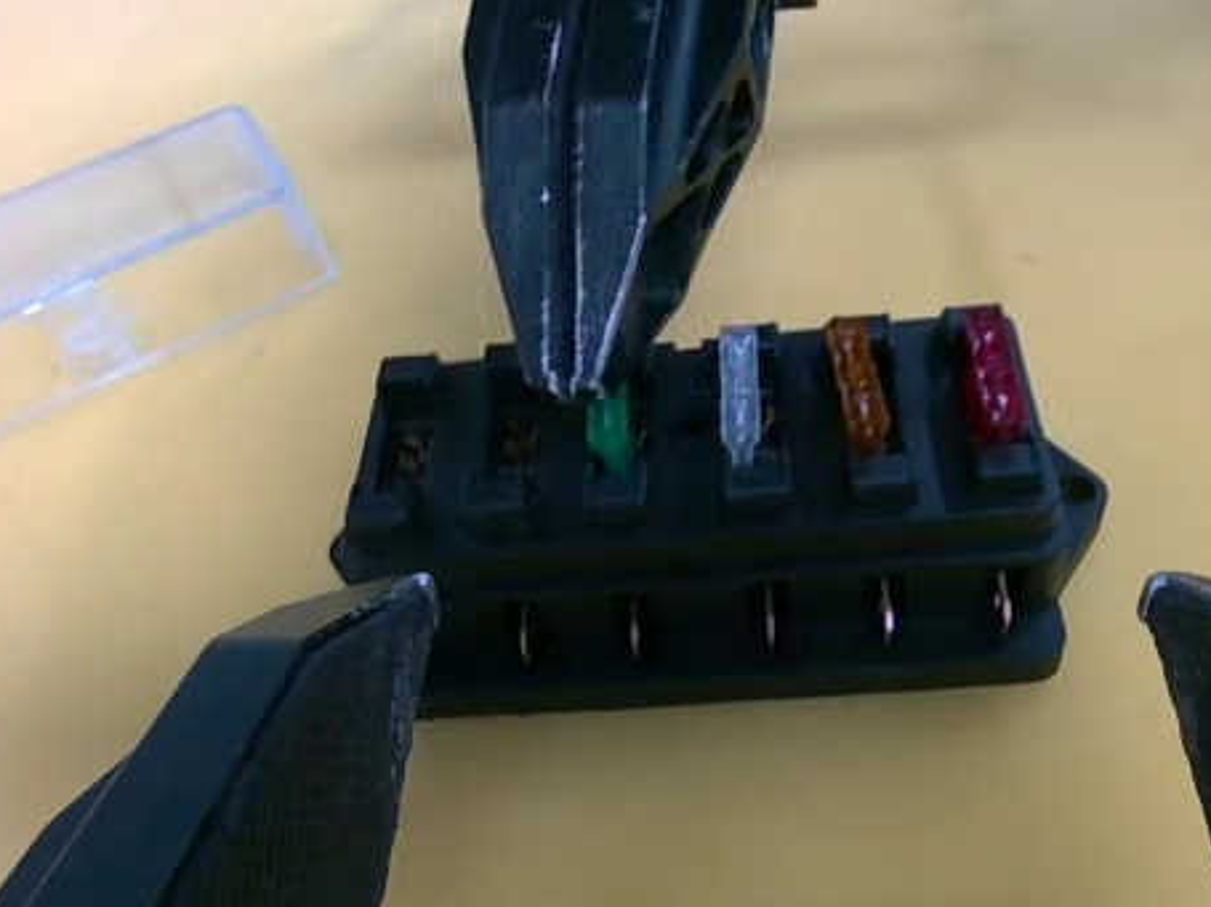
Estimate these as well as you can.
<question>Swinging the camera right or left: which one points it more at the fuse box at x=834, y=512?</question>
<answer>right</answer>
<question>For the slowest grab of the fuse box at x=834, y=512, should the gripper parked at the left or right edge of the picture be used?</question>
<answer>left</answer>
